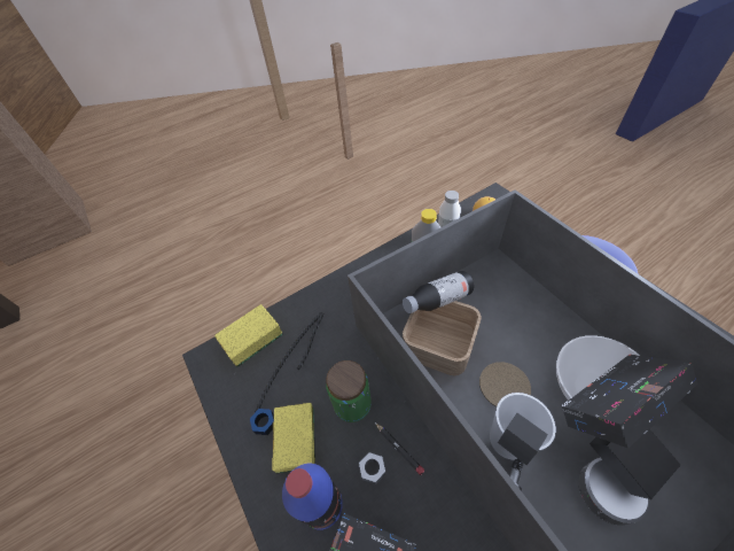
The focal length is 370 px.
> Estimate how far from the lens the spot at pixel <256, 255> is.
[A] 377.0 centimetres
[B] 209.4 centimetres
B
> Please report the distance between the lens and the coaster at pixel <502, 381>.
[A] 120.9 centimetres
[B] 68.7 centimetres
B
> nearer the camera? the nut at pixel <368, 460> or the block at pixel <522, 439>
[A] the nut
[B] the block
B
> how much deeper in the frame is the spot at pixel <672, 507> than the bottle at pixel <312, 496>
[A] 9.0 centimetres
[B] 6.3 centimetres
A
